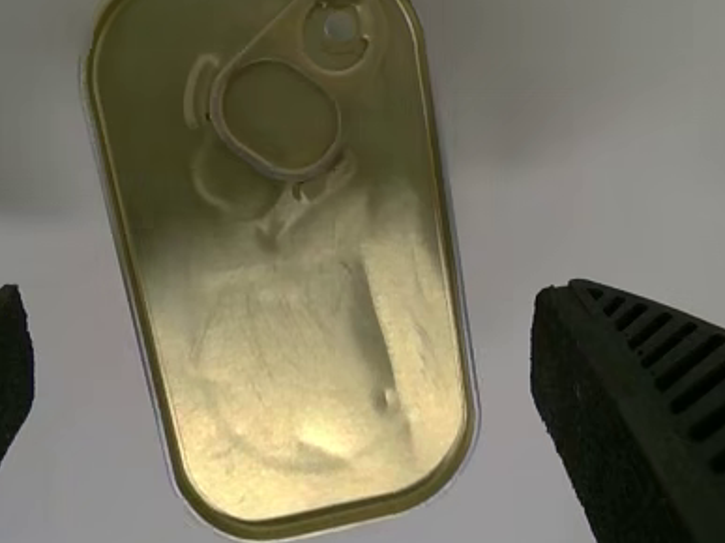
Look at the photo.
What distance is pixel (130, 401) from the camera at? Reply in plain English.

In camera coordinates, pixel (130, 401) has a depth of 6.7 inches.

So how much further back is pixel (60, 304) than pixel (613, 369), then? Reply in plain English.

Measured from the camera, pixel (60, 304) sits behind pixel (613, 369) by 2.8 inches.

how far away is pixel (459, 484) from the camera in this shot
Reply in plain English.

Seen from the camera, pixel (459, 484) lies at a depth of 7.5 inches.

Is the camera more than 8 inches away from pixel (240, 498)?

No.

